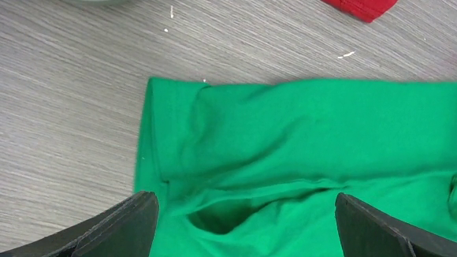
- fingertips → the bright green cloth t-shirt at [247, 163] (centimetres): 16
